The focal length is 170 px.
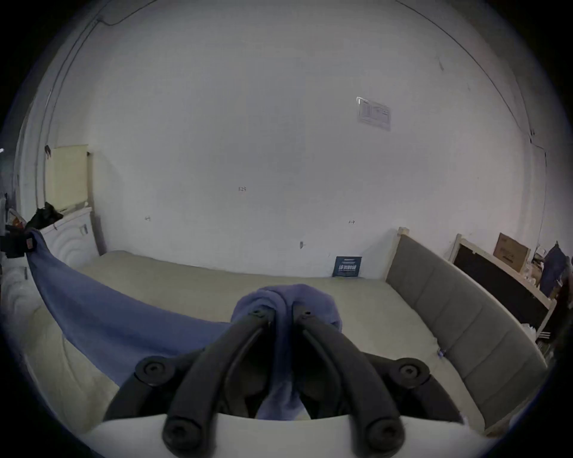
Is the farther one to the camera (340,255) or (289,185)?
(340,255)

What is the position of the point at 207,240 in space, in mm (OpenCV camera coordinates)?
(-451, 62, 901)

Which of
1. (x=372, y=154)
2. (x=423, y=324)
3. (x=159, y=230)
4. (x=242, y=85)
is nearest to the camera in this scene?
(x=423, y=324)

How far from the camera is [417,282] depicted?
0.654 metres

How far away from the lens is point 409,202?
89.0 cm

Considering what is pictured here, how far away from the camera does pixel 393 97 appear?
2.212 ft

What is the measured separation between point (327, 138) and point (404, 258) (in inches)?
30.50

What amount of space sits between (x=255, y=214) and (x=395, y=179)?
2.739 ft

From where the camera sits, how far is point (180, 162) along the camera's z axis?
2.476ft

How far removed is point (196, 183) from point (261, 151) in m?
0.384

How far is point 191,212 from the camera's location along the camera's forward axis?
84.7 cm

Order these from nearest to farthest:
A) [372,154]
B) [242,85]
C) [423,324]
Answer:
[423,324], [242,85], [372,154]

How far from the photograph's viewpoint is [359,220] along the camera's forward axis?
914 mm

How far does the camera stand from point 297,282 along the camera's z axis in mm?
914

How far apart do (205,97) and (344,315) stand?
1271mm

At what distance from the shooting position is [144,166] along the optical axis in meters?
0.738

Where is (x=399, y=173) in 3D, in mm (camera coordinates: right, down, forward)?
(672, -336, 832)

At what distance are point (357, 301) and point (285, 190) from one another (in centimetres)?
66.5

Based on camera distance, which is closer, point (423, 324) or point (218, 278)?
point (423, 324)

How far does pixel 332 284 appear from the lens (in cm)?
90.3

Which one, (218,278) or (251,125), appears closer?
(251,125)

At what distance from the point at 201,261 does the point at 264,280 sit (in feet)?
1.329

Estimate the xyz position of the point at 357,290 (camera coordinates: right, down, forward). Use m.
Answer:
(0.392, 0.335, 0.847)
